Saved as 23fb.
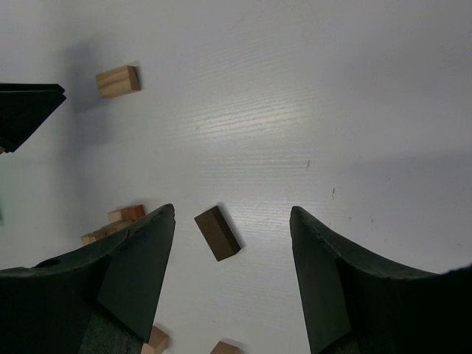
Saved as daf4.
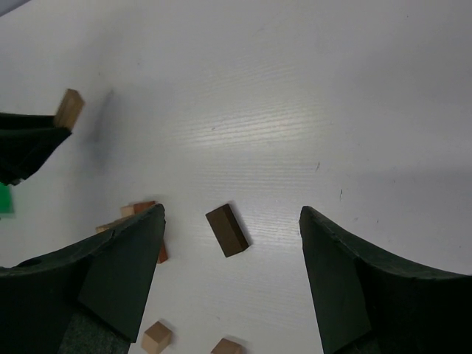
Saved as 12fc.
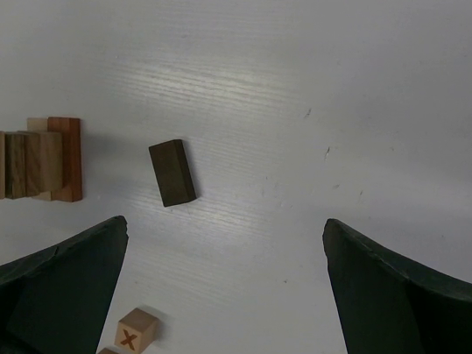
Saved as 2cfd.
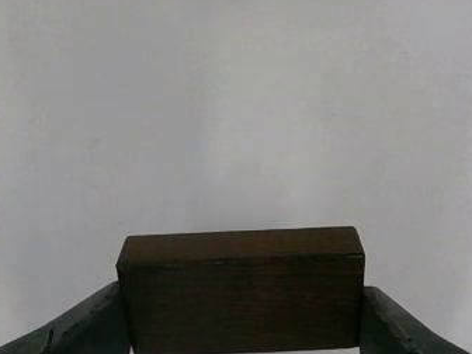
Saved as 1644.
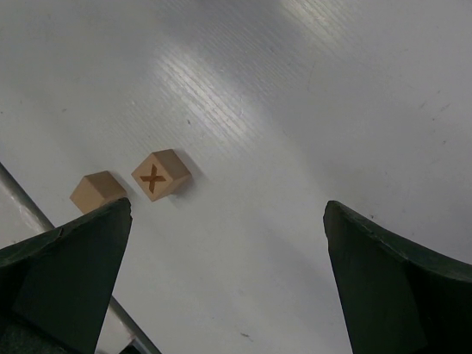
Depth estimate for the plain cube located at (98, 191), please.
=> approximately 0.300 m
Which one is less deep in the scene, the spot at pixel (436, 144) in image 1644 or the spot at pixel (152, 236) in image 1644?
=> the spot at pixel (436, 144) in image 1644
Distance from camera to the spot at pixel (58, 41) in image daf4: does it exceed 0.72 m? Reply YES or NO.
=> NO
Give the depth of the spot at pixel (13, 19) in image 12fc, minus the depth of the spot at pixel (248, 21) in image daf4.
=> 0.064 m
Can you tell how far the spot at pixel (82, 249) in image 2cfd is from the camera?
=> approximately 0.224 m
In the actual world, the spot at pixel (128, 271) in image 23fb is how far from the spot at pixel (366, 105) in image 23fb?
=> approximately 0.236 m
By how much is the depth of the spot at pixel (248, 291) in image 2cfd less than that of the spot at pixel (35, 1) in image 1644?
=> 0.187 m
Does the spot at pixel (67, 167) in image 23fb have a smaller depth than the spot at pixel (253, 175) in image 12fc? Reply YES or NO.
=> NO
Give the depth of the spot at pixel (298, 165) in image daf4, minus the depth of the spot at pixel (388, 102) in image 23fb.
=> 0.067 m
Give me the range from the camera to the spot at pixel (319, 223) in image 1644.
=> approximately 0.265 m
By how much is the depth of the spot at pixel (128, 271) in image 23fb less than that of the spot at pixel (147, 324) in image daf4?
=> 0.377 m
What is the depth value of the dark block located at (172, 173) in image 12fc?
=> approximately 0.322 m
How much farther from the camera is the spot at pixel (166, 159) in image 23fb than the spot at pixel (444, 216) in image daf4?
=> 0.107 m
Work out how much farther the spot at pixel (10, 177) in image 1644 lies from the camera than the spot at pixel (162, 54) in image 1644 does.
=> approximately 0.093 m
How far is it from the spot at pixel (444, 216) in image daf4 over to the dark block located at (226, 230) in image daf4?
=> approximately 0.223 m
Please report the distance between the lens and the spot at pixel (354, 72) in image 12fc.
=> approximately 0.274 m
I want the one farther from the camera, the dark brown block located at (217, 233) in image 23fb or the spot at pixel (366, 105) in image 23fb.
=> the dark brown block located at (217, 233) in image 23fb
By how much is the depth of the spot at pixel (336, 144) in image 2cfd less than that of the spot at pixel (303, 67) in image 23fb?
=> 0.058 m
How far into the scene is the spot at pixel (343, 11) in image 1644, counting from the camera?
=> approximately 0.231 m
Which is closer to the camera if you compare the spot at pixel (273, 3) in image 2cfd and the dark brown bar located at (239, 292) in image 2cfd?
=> the dark brown bar located at (239, 292) in image 2cfd
